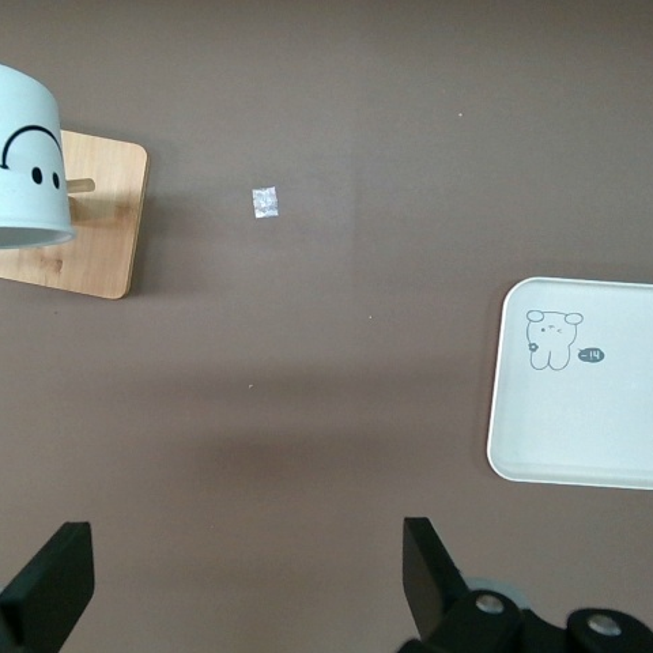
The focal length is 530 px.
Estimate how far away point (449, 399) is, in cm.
56.8
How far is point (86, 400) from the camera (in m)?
0.575
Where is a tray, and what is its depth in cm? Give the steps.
Position in the image: (604, 395)
Endpoints: (600, 484), (613, 283)
Apparent size = sqrt((613 - 600)**2 + (484 - 283)**2) = 201 px
True size ~ 21.9 cm
Distance from the camera = focal length * true size / apparent size = 530 * 21.9 / 201 = 57.7 cm
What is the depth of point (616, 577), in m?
0.586
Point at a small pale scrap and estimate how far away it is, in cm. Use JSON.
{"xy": [263, 196], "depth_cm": 54.9}
